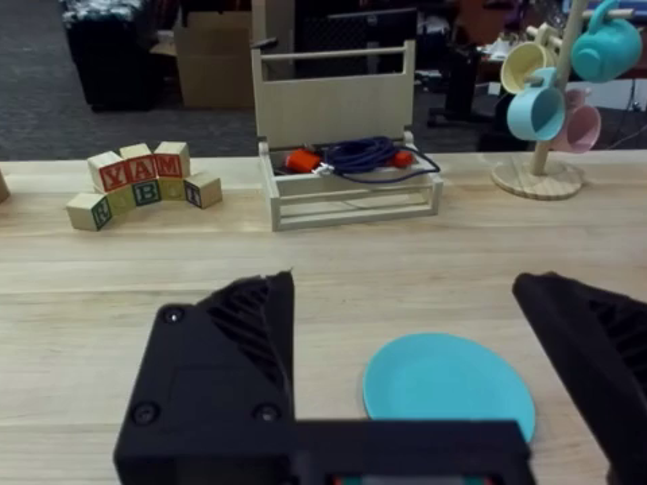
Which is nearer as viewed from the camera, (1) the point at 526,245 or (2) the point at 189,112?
(1) the point at 526,245

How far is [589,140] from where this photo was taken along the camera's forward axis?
1.942ft

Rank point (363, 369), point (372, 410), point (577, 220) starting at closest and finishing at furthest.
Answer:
point (372, 410), point (363, 369), point (577, 220)

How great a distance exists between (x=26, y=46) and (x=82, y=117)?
74.00 inches

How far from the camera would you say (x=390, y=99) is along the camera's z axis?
57.8cm

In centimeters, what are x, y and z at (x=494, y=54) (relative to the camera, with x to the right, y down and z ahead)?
(46.8, -51.8, 139.0)

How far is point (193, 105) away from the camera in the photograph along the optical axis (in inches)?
118.10

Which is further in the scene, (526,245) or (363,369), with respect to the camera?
(526,245)

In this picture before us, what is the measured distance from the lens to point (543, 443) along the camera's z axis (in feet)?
1.07

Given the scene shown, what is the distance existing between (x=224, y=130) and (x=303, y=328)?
2478 mm

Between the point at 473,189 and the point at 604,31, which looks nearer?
the point at 604,31

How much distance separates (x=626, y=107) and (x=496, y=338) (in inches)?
125.61

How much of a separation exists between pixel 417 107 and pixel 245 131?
1006 mm

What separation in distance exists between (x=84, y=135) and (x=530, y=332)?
9.039ft

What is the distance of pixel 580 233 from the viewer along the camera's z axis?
1.722 feet

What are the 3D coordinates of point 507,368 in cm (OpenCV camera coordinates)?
(13.4, 9.3, 36.8)

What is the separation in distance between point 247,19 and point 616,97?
2.22 metres

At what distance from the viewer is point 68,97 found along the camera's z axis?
3.08m

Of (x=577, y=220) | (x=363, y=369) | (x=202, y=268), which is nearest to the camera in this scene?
(x=363, y=369)

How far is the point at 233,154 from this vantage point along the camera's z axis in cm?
249.5

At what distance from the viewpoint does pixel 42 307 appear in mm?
417

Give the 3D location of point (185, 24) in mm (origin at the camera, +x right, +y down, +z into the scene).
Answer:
(-821, -1290, 2879)

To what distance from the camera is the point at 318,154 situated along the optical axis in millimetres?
578
